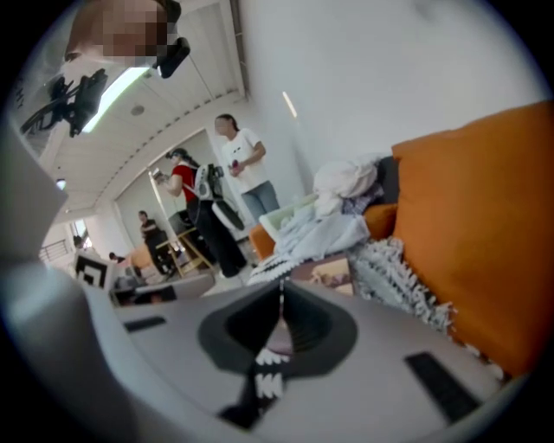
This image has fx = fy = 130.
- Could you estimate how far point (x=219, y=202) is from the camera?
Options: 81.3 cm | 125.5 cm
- 125.5 cm
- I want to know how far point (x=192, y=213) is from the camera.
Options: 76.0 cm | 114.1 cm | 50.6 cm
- 114.1 cm
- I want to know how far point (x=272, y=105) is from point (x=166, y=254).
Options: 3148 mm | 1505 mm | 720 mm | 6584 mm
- 3148 mm
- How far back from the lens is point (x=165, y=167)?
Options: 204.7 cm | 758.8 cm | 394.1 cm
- 204.7 cm
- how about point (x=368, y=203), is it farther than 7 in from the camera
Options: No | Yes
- Yes
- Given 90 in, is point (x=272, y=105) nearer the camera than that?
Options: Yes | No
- Yes
